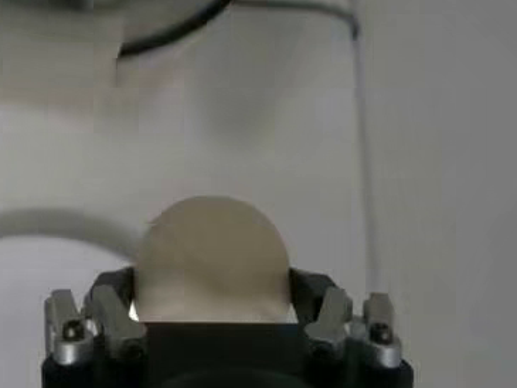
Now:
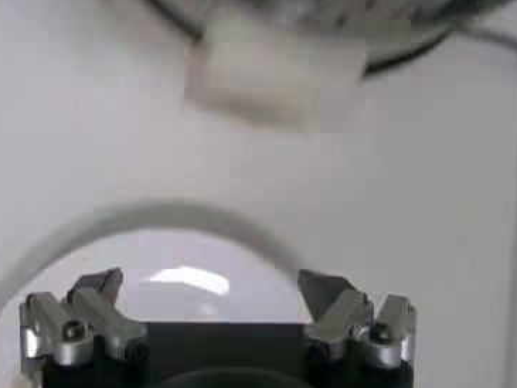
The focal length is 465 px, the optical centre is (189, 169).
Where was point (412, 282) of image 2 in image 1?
hidden
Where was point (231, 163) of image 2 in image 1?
[72, 163]
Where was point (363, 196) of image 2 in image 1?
[210, 175]
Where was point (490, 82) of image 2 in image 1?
[318, 51]
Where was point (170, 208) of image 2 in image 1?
[14, 217]
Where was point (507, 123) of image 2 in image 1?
[339, 87]
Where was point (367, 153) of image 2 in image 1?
[209, 133]
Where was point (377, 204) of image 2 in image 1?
[226, 181]
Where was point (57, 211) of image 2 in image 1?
out of view
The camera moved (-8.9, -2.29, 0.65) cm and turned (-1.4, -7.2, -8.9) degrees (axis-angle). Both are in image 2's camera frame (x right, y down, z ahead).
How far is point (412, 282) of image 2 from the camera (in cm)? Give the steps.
Match in image 1: hidden, so can't triangulate
Depth by eye ≈ 43.9 cm
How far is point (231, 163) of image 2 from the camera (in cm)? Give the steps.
Match in image 1: (72, 163)
Lens distortion: small
With the camera's turn undone = (72, 163) rotated by (1.4, 7.2, 8.9) degrees = (135, 139)
Parallax in x = 135 − 231 = -96 px
Pixels from centre = 135 − 189 = -54 px
Depth = (focal length × move right − pixels from centre × move ahead) / parallax = (465 × (-8.9) − (-54) × 0.65) / (-96) = (-4138.5 − (-35.1)) / (-96) = -4103.4 / (-96) = 42.7 cm
